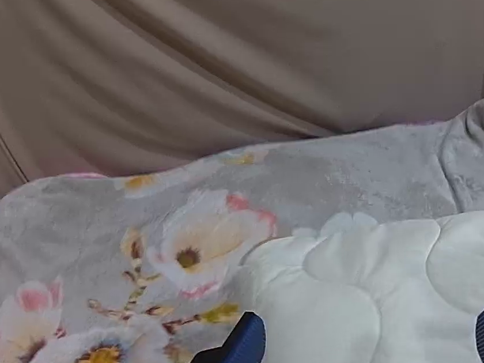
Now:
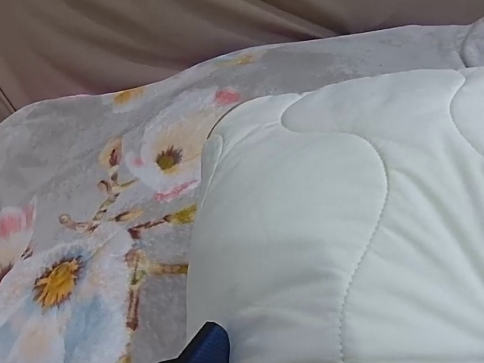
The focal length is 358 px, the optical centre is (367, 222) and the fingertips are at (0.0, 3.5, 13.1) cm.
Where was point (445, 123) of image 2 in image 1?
[423, 279]
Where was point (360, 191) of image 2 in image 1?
[363, 331]
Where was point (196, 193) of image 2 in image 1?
[221, 297]
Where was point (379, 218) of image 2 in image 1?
[375, 349]
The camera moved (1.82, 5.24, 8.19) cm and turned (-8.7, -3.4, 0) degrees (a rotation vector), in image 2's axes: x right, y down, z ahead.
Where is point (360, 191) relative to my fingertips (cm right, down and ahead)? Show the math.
In image 1: (363, 331)
Lens distortion: too large to triangulate
Depth ≈ 13.3 cm
Right of the camera = (x − centre x) × depth ÷ focal length = (360 − 367) × 13.3 ÷ 358 = -0.3 cm
Down from the camera = (y − centre y) × depth ÷ focal length = (191 − 222) × 13.3 ÷ 358 = -1.2 cm
Offset = (right, down, depth) − fingertips = (-0.3, -1.2, 13.3) − (0.0, 3.5, 13.1) = (-0.3, -4.7, 0.2) cm
Would the fingertips close on that exact spot? no
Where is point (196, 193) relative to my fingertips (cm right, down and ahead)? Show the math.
In image 1: (221, 297)
Lens distortion: large, but it mostly cancels out here
Corrected for the turn = (221, 297) rotated by (8.7, 3.4, 0) degrees = (248, 241)
Shift in x = 248 − 196 = 52 px
Pixels from centre = 248 − 367 = -119 px
Depth = (focal length × move right − pixels from centre × move ahead) ÷ shift = (358 × 1.82 − (-119) × 8.19) ÷ 52 = (651.56 − (-974.61)) ÷ 52 = 1626.17 ÷ 52 = 31.3 cm
Right of the camera ≈ -16.3 cm
Down from the camera ≈ -2.8 cm
Offset = (right, down, depth) − fingertips = (-16.3, -2.8, 31.3) − (0.0, 3.5, 13.1) = (-16.3, -6.3, 18.2) cm
Would the fingertips close on that exact spot? no
